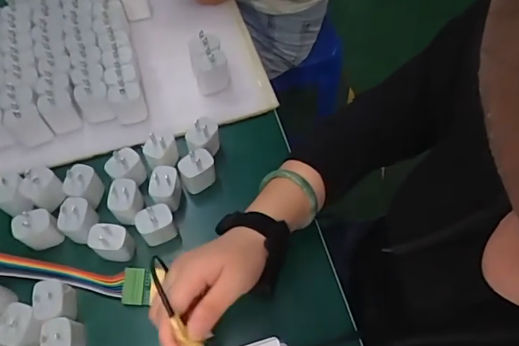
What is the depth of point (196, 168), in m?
0.49
